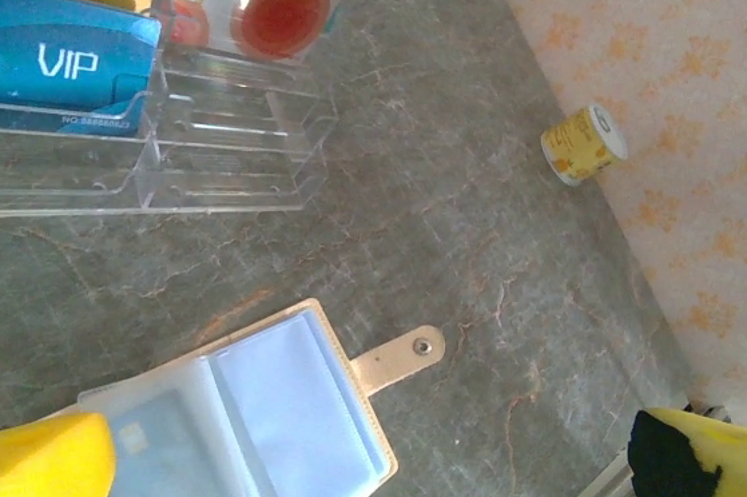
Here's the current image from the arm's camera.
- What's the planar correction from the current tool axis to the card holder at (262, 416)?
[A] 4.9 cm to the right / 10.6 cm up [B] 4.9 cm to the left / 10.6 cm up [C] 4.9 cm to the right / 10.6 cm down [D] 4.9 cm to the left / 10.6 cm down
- [D] 4.9 cm to the left / 10.6 cm down
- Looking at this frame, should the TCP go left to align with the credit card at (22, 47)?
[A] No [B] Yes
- [B] Yes
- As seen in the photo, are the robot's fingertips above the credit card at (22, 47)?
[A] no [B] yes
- [A] no
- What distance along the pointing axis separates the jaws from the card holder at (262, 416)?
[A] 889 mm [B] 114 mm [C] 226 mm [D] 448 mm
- [B] 114 mm
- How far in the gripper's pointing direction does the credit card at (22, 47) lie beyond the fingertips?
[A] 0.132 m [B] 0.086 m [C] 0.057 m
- [A] 0.132 m
